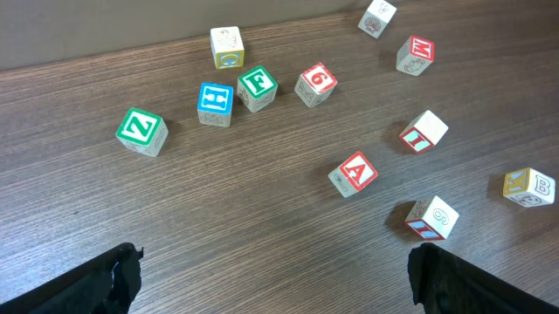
My camera shows the green-faced cube at x=257, y=85; should I move up or down in this frame to point straight at it?
up

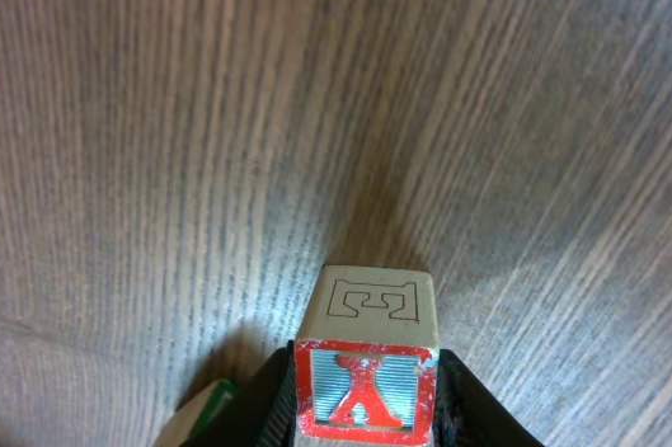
My camera shows the cube at x=367, y=347; should I move up or down in this frame to point straight at it?
up

